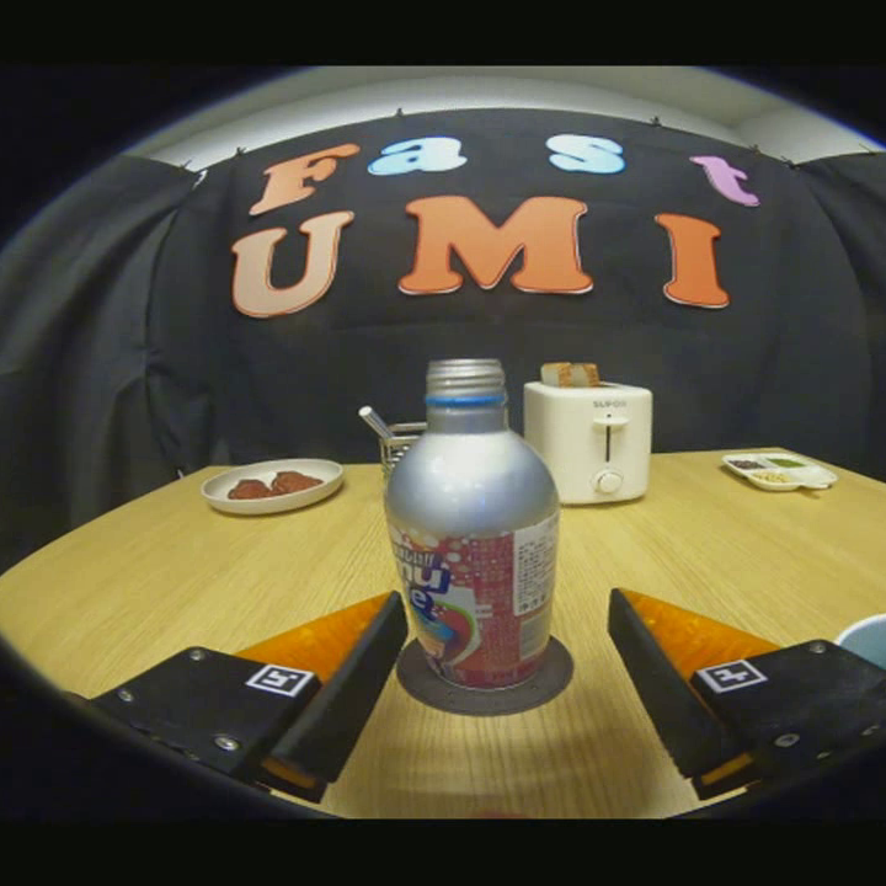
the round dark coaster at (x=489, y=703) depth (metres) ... 0.18
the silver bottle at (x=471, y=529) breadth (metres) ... 0.07
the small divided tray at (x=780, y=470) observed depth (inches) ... 20
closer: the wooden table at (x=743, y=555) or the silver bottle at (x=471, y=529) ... silver bottle
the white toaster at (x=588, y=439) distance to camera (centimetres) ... 44
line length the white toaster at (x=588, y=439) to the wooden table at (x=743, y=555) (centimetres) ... 22
